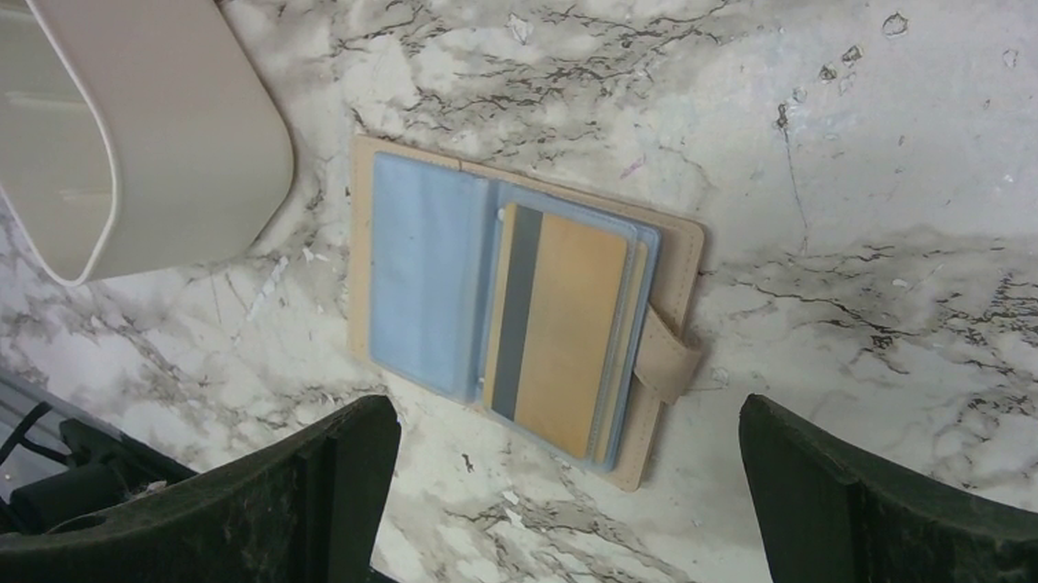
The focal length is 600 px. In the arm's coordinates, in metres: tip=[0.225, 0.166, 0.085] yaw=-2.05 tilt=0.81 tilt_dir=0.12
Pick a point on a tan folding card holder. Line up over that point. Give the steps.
Tan folding card holder: at (666, 359)
Going straight down, the gripper lands at: (662, 351)
Gap right in the picture: about 0.001 m
Gap up in the picture: about -0.003 m
Picture right, in the arm's axes = (cos(yaw), sin(yaw)) = (cos(-2.05), sin(-2.05)) = (-0.461, -0.887)
Picture up, in the arm's axes = (-sin(yaw), cos(yaw)) = (0.887, -0.461)
Move = gap right * picture right + gap up * picture up = 0.001 * (-0.461, -0.887) + (-0.003) * (0.887, -0.461) = (-0.003, 0.000) m
Goal = tip + move = (0.225, 0.166) + (-0.003, 0.000) = (0.222, 0.166) m
Length of the move = sqrt((-0.003)^2 + 0.000^2) = 0.003 m
Lined up to begin with (within 0.02 m)? 0.003 < 0.02, so yes
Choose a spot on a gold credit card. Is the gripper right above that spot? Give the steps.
Gold credit card: at (560, 256)
Going straight down, the gripper lands at: (662, 351)
Gap right in the picture: about -0.039 m
Gap up in the picture: about 0.030 m
Picture right, in the arm's axes = (cos(yaw), sin(yaw)) = (cos(-2.05), sin(-2.05)) = (-0.461, -0.887)
Picture up, in the arm's axes = (-sin(yaw), cos(yaw)) = (0.887, -0.461)
Move = gap right * picture right + gap up * picture up = -0.039 * (-0.461, -0.887) + 0.030 * (0.887, -0.461) = (0.045, 0.021) m
Goal = tip + move = (0.225, 0.166) + (0.045, 0.021) = (0.270, 0.187) m
Length of the move = sqrt(0.045^2 + 0.021^2) = 0.050 m
Lined up (within 0.02 m)? 0.050 >= 0.02, so no
